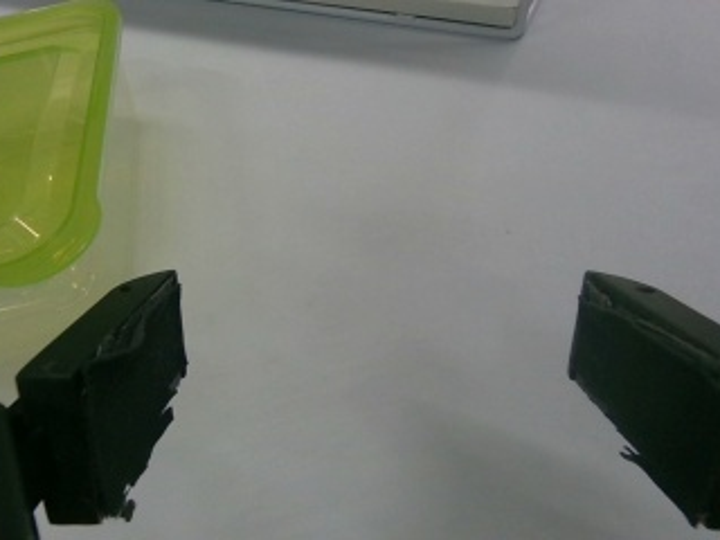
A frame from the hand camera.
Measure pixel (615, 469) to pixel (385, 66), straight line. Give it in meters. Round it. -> approx 0.20 meters
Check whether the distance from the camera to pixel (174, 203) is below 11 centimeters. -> no
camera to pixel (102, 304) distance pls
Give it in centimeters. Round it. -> The depth is 8 centimeters.
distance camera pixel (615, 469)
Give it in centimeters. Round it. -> Close to 13 centimeters.
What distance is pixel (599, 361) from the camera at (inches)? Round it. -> That's 3 inches.
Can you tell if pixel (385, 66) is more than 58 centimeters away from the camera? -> no
